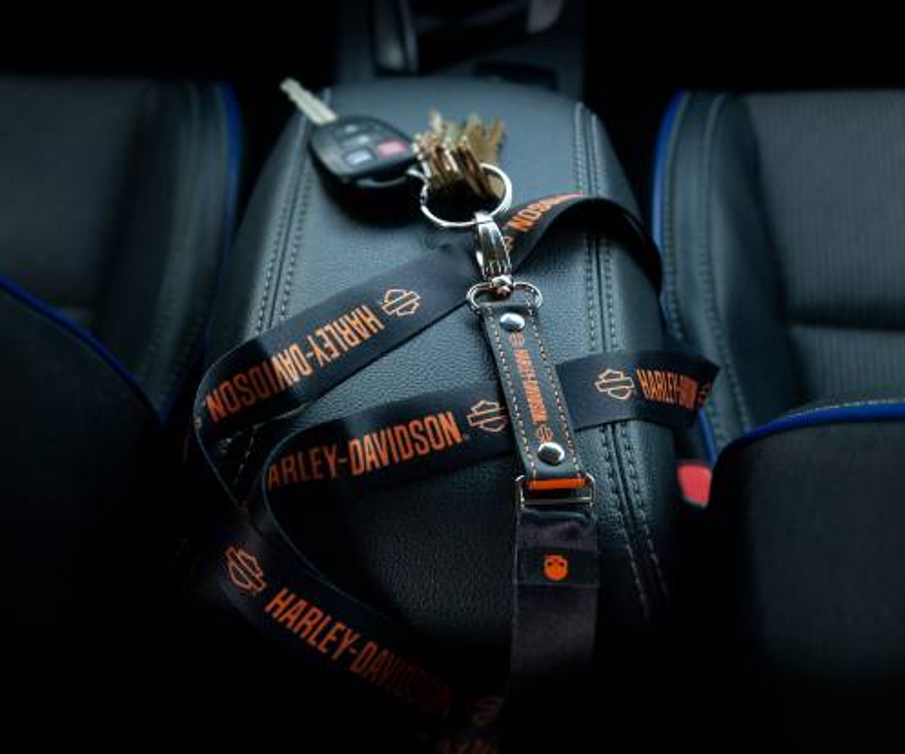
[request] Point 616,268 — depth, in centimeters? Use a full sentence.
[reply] Relative to the camera, point 616,268 sits at a depth of 60.4 cm.
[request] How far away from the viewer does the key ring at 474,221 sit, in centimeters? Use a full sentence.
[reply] The key ring at 474,221 sits 59.1 cm from the camera.
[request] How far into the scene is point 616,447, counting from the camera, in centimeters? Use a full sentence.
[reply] In this image, the depth of point 616,447 is roughly 55.1 cm.
